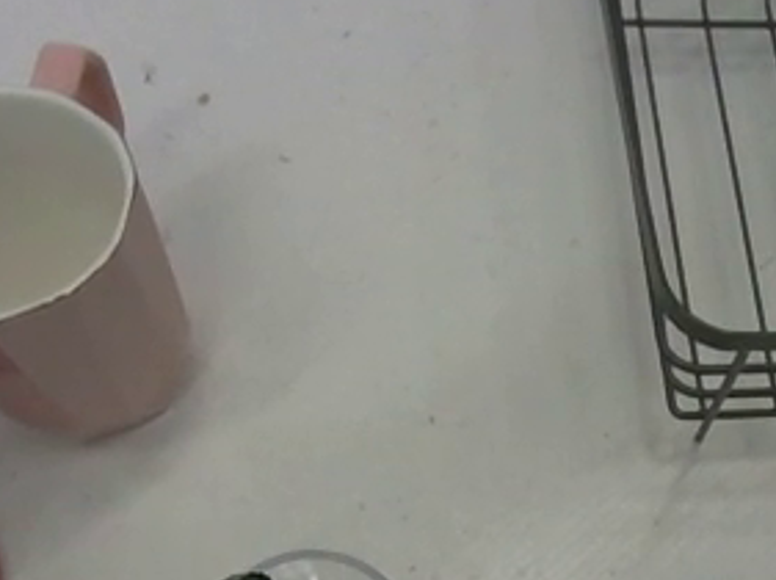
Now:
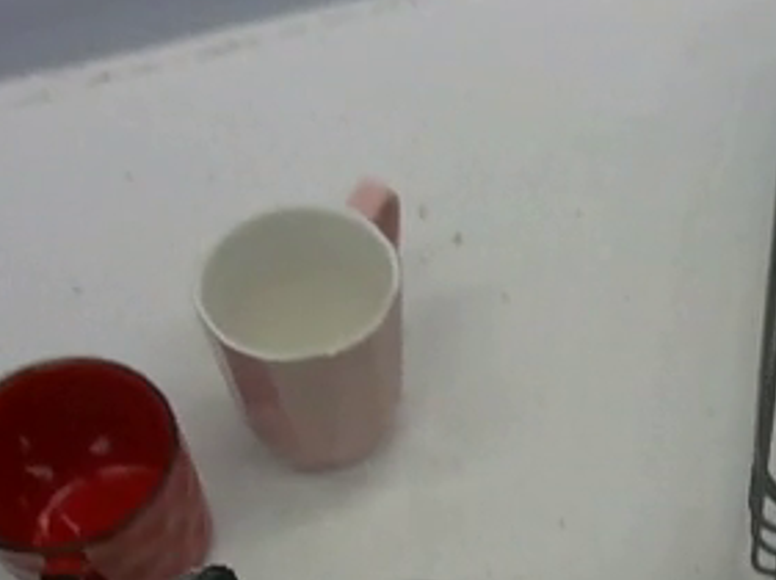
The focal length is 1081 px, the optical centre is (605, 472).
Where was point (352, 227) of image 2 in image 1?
[47, 115]
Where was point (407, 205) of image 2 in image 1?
[121, 69]
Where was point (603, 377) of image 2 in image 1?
[433, 228]
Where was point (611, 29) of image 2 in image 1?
out of view
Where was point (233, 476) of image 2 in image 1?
[4, 473]
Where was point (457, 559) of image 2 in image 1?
[318, 499]
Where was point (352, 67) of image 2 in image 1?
out of view
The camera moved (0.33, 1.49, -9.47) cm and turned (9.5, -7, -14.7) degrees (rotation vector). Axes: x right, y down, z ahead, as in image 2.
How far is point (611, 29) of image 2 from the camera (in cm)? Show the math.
Match in image 1: out of view, so can't triangulate
Depth by eye ≈ 69.1 cm
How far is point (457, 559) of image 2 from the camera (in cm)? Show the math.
Match in image 1: (318, 499)
Lens distortion: small
With the camera's turn undone = (318, 499) rotated by (-9.5, 7, 14.7) degrees = (432, 619)
Shift in y = 619 - 559 = 60 px
Pixels from centre = 619 - 472 = 147 px
Depth = (focal length * move down - pixels from centre * move ahead) / shift = (1081 * 1.49 - 147 * (-9.47)) / 60 = (1610.69 - (-1392.09)) / 60 = 3002.78 / 60 = 50.0 cm
